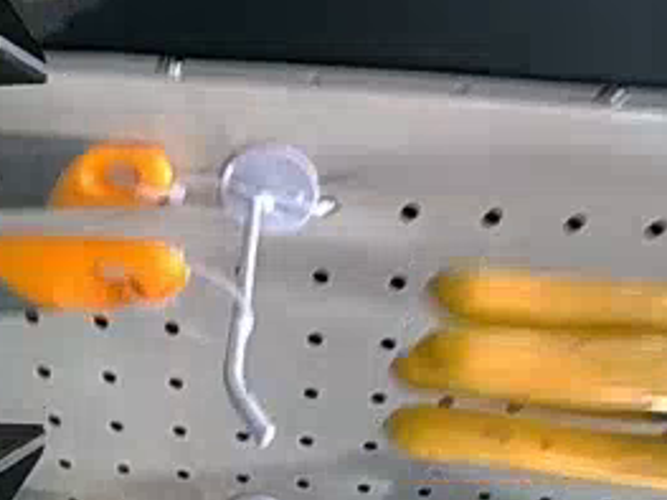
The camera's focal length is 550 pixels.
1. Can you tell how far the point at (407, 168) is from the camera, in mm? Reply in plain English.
From where the picture was taken, the point at (407, 168) is about 188 millimetres away.
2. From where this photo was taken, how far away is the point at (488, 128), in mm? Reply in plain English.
The point at (488, 128) is at a depth of 183 millimetres.
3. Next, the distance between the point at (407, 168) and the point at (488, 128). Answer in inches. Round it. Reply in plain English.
The point at (407, 168) and the point at (488, 128) sit about 1 inch from each other.
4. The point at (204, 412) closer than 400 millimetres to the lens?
Yes.
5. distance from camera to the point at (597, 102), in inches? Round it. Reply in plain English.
The point at (597, 102) sits 7 inches from the camera.
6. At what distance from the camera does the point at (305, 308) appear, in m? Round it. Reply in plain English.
The estimated depth of the point at (305, 308) from the camera is 0.21 metres.
